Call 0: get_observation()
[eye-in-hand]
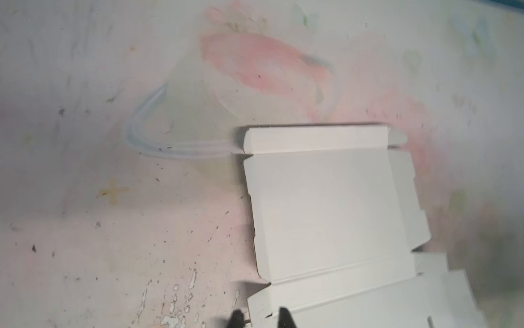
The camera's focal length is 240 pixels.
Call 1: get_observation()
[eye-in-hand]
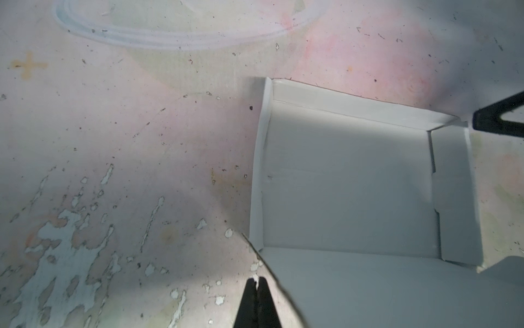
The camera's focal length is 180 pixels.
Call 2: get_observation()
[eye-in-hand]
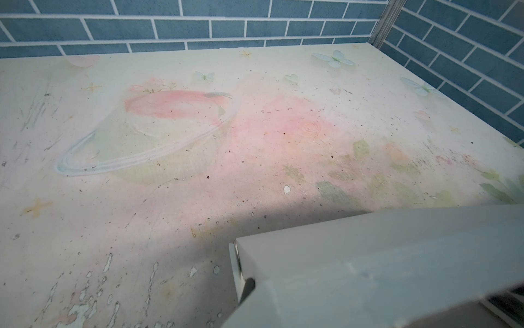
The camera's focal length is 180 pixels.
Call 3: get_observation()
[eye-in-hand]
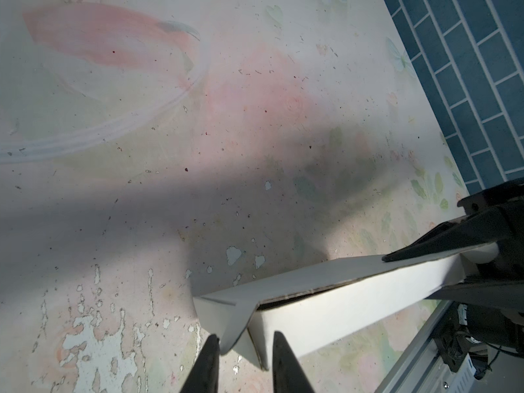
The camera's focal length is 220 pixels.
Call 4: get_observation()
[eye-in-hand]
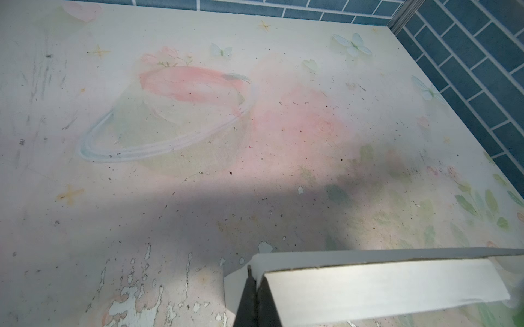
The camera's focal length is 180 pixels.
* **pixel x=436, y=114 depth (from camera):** 47 centimetres
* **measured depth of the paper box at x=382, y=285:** 10 centimetres
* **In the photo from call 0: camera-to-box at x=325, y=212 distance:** 28 centimetres
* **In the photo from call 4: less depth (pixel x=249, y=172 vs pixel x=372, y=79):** pixel x=249, y=172
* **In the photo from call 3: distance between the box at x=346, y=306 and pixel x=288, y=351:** 6 centimetres
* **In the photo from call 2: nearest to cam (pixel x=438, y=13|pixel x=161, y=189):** pixel x=161, y=189
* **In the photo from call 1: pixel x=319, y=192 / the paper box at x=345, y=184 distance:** 3 centimetres
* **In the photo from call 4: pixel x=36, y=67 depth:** 26 centimetres
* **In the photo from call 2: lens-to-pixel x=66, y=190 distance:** 22 centimetres
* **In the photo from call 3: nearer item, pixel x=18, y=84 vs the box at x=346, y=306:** the box at x=346, y=306
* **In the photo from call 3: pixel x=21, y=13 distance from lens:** 21 centimetres
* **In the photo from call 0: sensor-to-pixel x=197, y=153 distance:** 26 centimetres
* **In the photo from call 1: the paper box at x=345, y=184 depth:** 18 centimetres
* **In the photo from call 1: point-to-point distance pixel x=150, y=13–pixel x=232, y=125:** 13 centimetres
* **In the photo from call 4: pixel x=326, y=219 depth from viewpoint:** 28 centimetres
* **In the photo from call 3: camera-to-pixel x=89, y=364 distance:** 17 centimetres
